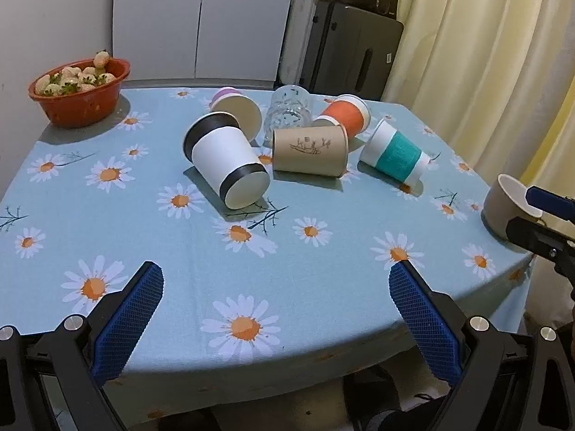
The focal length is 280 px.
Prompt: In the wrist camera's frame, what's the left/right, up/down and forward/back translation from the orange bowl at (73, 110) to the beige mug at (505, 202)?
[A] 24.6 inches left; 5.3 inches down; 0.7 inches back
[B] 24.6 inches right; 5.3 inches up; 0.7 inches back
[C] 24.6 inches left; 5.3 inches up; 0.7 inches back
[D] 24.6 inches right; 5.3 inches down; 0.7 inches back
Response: D

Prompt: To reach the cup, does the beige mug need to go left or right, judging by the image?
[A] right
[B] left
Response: B

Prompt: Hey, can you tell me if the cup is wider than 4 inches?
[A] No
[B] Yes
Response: A

